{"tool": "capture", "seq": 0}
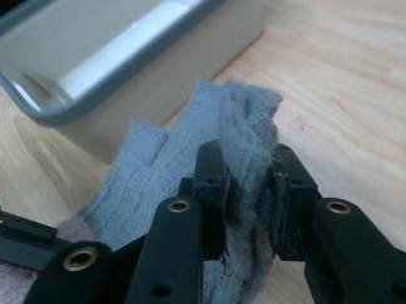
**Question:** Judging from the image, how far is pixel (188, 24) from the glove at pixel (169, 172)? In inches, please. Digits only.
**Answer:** 5.9

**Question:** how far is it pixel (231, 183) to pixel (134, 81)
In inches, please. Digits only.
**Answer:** 6.3

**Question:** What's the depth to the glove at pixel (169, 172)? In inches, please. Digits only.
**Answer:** 5.1

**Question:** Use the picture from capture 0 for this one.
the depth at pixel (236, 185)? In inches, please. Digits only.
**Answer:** 3.6

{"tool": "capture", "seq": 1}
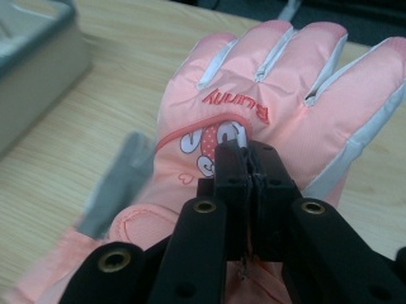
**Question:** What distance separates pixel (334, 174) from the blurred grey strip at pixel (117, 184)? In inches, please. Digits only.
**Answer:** 8.6

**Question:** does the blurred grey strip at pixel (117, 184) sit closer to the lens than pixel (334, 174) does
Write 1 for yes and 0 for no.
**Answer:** 0

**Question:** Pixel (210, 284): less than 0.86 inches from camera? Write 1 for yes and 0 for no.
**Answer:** 0

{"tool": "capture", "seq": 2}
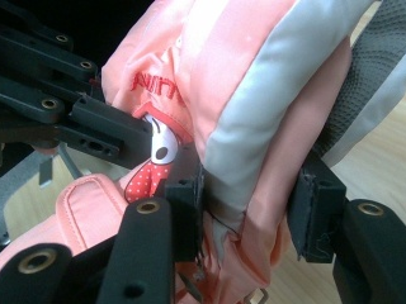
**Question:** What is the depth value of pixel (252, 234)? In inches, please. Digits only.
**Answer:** 3.5

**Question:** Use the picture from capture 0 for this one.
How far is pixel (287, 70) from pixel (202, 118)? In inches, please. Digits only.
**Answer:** 7.4

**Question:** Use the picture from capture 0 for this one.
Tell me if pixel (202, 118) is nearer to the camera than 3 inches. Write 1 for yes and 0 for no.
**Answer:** 0

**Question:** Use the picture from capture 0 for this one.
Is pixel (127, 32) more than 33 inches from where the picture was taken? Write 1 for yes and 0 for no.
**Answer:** 0

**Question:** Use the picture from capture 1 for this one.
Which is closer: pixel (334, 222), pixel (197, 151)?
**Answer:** pixel (334, 222)

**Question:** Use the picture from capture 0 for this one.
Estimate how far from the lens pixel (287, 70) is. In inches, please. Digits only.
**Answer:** 11.1

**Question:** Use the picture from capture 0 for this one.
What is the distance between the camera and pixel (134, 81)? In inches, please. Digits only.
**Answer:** 8.8

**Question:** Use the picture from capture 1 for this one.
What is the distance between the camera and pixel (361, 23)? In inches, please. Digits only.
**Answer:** 55.5

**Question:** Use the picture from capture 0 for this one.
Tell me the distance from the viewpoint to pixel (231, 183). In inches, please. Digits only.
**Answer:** 3.6

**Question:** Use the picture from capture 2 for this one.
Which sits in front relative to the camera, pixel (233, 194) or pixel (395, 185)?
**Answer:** pixel (233, 194)

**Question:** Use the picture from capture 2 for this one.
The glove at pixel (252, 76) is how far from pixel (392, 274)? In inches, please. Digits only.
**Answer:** 2.0

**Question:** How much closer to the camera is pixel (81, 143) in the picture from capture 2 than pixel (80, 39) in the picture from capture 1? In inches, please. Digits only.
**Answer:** 10.0

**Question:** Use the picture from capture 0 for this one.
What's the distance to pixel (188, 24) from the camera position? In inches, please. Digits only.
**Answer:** 8.9

